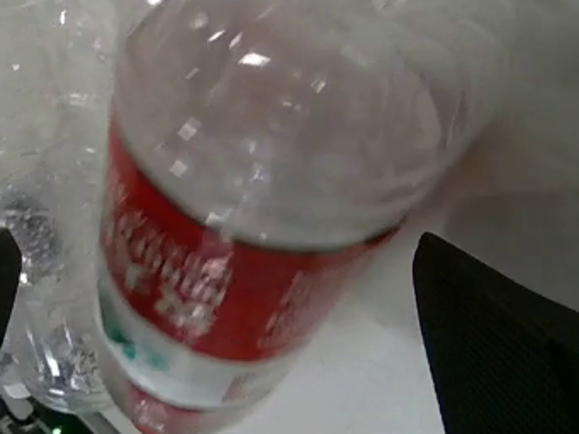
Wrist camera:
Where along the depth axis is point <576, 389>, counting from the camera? Roughly 8.1 centimetres.
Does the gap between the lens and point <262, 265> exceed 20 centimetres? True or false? False
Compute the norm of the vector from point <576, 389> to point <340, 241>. About 4.9 centimetres apart.
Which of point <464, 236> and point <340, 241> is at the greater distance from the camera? Farther: point <464, 236>
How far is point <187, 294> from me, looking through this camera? Depth: 12.9 centimetres.
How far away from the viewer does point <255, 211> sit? Somewhere near 11.5 centimetres.
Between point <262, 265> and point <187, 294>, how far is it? roughly 1.9 centimetres
